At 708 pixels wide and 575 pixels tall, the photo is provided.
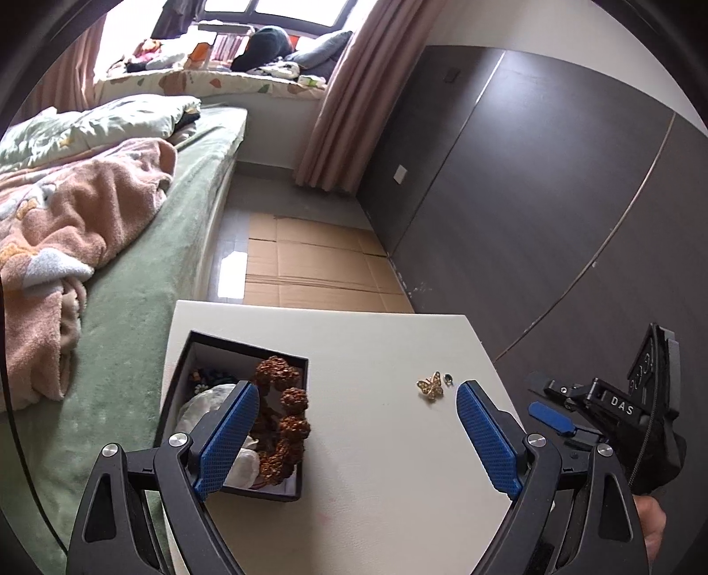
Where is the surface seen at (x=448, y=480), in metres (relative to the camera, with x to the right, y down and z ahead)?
(0.099, 0.185, 0.238)

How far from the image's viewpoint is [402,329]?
370 mm

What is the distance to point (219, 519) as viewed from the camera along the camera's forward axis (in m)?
0.144

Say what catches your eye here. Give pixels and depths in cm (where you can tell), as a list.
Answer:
- gold butterfly brooch [430, 386]: 31.3 cm
- cream table [380, 442]: 24.9 cm
- bed [132, 309]: 22.9 cm
- brown bead bracelet [285, 419]
- black jewelry box [283, 490]
- pink blanket [58, 230]

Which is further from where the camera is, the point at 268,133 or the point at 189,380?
the point at 268,133

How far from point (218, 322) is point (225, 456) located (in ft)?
0.734

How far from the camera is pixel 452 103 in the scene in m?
0.898

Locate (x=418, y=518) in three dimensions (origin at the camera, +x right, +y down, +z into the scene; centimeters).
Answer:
(6.0, 20.3, 20.0)

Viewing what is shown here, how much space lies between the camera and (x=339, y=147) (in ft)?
4.383

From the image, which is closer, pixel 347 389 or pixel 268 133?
pixel 347 389

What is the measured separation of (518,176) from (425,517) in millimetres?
884

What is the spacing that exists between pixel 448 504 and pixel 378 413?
0.423 ft

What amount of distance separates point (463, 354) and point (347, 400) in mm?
205

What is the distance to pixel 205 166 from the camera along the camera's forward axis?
515 millimetres

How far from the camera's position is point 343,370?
0.966 ft

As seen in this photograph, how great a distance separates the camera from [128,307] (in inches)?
8.98

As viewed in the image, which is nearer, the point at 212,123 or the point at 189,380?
the point at 189,380

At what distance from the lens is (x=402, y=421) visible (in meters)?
0.275
